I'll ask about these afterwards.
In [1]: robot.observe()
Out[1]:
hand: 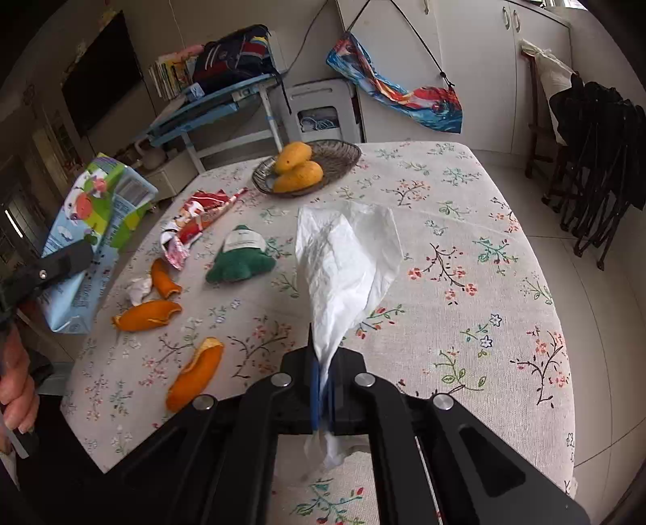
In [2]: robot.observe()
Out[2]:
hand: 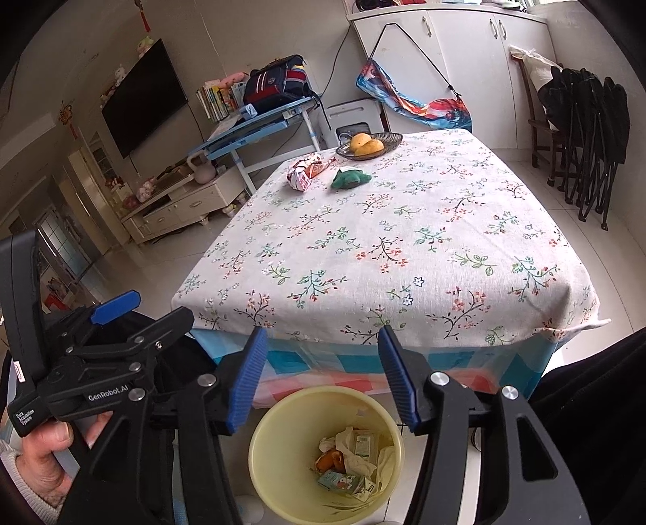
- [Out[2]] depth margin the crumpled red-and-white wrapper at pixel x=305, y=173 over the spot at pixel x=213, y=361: 10.0 centimeters
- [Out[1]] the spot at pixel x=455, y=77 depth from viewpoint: 72.6 centimeters
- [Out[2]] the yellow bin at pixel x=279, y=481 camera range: 28.2 centimeters
